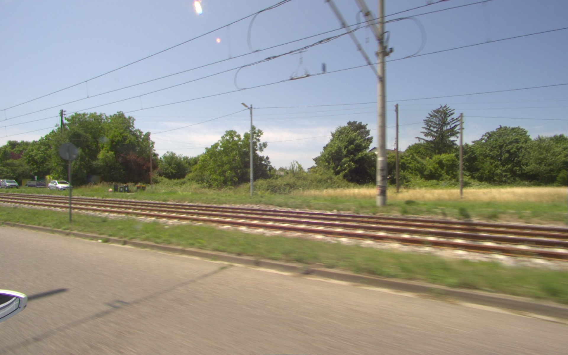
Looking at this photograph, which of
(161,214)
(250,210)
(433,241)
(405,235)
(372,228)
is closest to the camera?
(433,241)

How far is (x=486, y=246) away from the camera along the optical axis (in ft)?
23.0

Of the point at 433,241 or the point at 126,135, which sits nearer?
the point at 433,241

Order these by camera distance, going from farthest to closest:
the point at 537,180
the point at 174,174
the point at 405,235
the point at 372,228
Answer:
the point at 537,180 > the point at 174,174 > the point at 372,228 > the point at 405,235

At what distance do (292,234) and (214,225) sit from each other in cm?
229

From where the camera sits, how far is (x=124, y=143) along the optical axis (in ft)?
161

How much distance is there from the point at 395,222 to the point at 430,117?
7749 centimetres

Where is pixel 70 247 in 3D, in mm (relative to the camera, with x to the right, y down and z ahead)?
(-5205, 1507, 7071)

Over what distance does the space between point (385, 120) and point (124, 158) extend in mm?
45655

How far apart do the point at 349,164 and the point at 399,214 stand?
34.7m

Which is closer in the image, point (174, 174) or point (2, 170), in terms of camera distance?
point (174, 174)

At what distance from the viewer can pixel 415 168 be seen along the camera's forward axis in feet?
187

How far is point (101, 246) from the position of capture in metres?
7.18

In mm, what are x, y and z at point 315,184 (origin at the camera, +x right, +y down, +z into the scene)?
(3779, 167, 35285)

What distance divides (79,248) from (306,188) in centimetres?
2781

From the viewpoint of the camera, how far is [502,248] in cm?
675

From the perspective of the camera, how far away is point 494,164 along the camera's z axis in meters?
72.2

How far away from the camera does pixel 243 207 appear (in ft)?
52.2

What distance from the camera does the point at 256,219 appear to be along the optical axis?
35.6 feet

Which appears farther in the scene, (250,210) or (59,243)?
(250,210)

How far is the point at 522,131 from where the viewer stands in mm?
73042

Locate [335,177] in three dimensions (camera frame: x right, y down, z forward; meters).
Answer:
(7.32, -0.80, 41.74)

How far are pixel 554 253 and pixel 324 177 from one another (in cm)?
3274
